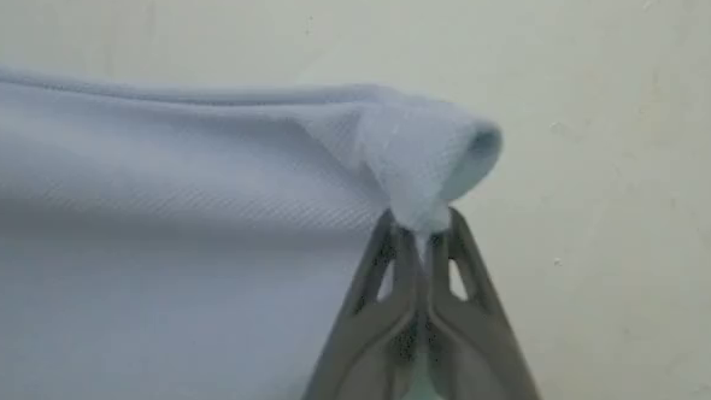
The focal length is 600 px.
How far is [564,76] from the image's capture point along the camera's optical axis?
0.23 metres

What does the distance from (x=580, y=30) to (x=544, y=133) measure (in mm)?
44

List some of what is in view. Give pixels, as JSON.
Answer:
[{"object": "garment", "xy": [21, 260]}]

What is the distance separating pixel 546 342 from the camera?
0.28 metres

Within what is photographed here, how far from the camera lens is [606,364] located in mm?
278

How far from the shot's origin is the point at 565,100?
231 mm

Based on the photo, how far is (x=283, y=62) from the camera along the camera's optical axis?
9.77 inches

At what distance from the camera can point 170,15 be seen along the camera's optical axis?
251 mm

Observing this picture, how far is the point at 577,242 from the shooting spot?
0.25 metres

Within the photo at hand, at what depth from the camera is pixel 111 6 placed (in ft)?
0.84

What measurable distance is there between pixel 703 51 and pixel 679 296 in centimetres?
11.1

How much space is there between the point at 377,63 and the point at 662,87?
11.5 centimetres

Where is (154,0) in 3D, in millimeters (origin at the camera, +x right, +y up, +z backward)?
(-83, 83, -251)

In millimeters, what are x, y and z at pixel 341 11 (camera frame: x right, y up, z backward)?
(-6, 76, -236)
